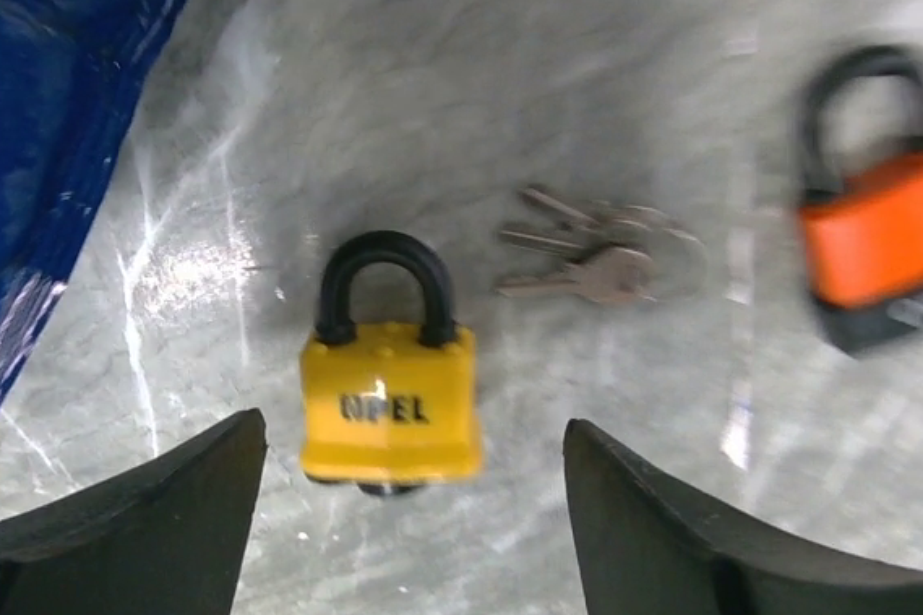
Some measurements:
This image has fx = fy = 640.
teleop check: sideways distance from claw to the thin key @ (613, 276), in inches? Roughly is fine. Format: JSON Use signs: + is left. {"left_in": -2}
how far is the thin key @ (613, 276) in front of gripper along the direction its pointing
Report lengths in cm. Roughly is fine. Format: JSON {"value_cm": 5}
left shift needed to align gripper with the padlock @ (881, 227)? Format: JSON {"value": false}
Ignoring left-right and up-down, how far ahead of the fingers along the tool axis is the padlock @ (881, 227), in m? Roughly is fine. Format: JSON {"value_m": 0.04}
